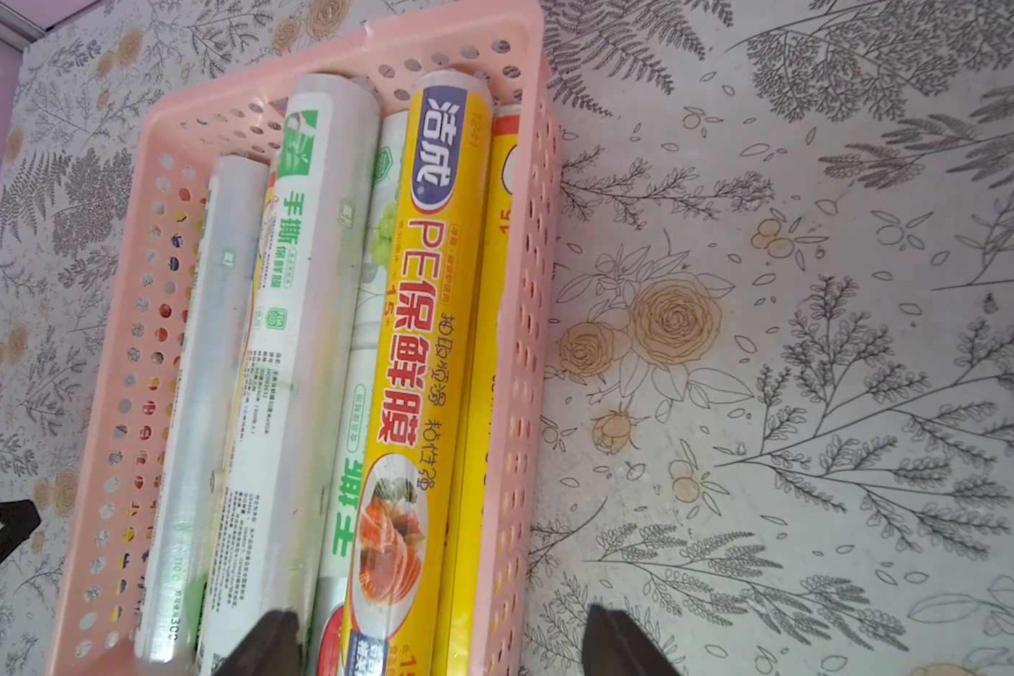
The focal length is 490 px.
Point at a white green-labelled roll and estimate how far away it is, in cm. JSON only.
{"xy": [308, 281], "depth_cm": 23.4}
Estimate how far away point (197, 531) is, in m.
0.30
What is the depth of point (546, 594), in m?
0.24
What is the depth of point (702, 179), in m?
0.23
